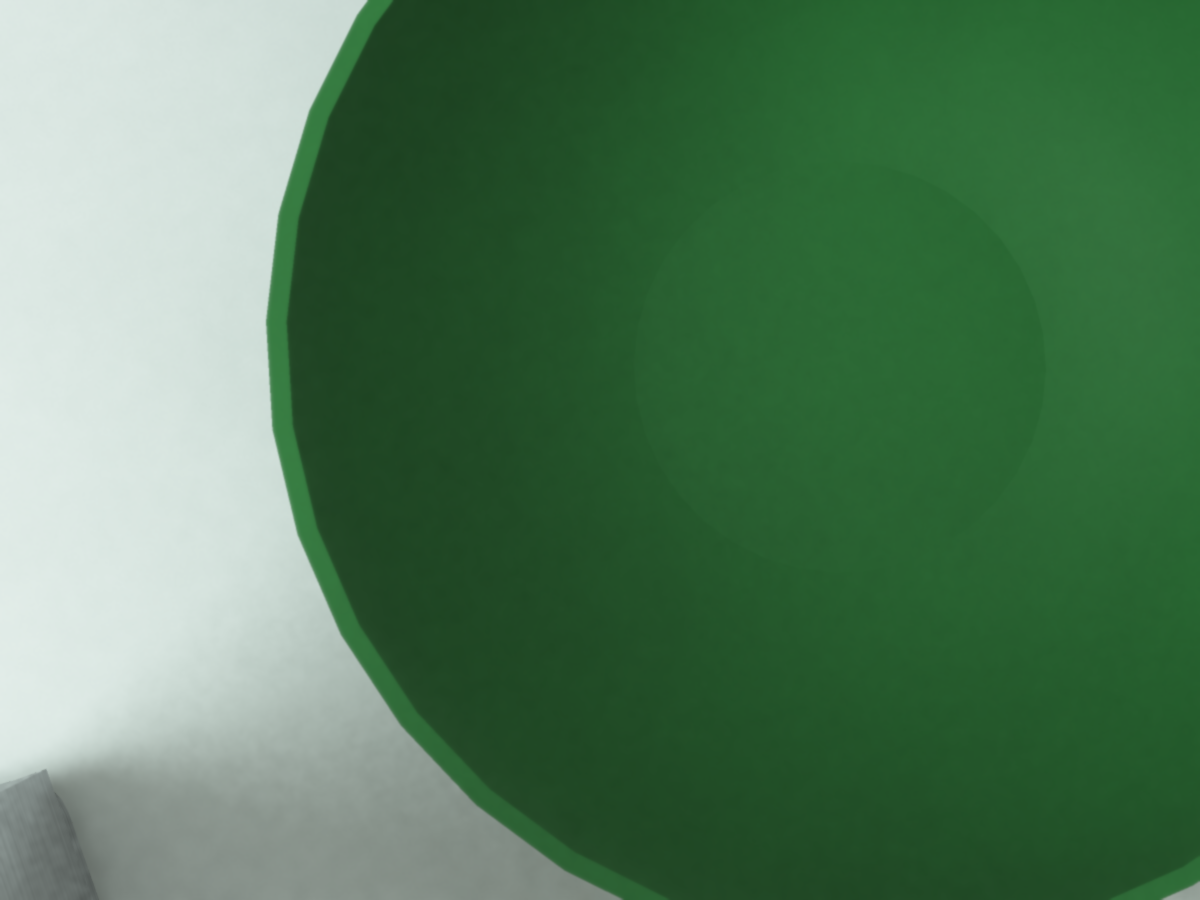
> 20 cm: is the surface at (x=589, y=437) farther than that from the camera? Answer yes or no.
Yes.
> Depth to the surface at (x=320, y=209), please. [centimetres] No need to be exact.
Approximately 30 cm.
> From where this photo was taken, how far away is the surface at (x=938, y=211) in centimetres? No need to be exact.
Approximately 36 cm.
> Determine whether the surface at (x=155, y=838) is positioned at a distance of less than 90 cm from the camera. Answer yes or no.
Yes.
> How far does the surface at (x=595, y=893) lie from the point of view of this shot in centimetres? No need to be exact.
Approximately 36 cm.
> What's the depth of the surface at (x=563, y=20) in this frame in centimetres? No need to be exact.
Approximately 33 cm.
> Would you say the surface at (x=338, y=271) lies more than 20 cm from where the camera is? Answer yes or no.
Yes.
